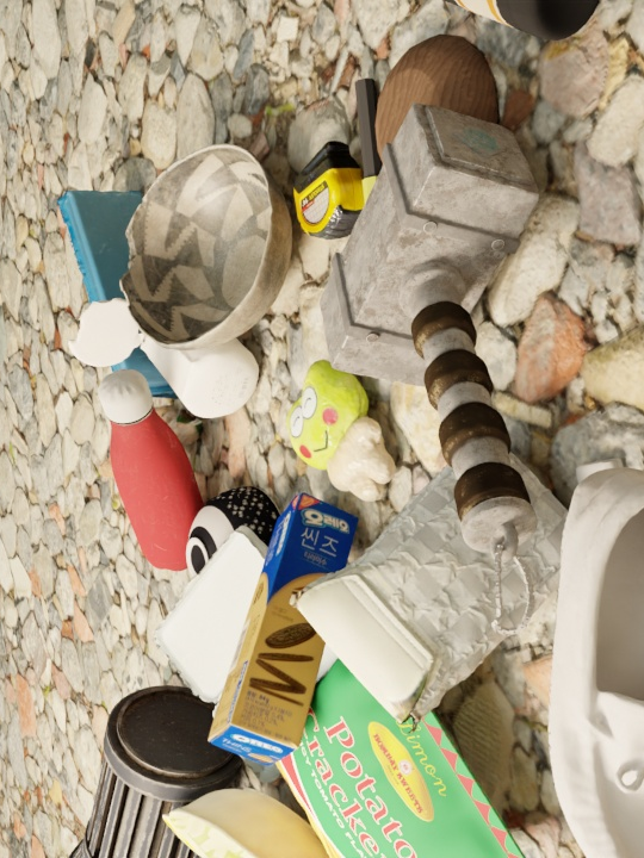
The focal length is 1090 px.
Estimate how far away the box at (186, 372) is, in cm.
99.1
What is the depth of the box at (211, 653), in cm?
97.4
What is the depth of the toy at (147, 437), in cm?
110.8
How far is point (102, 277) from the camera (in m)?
1.081
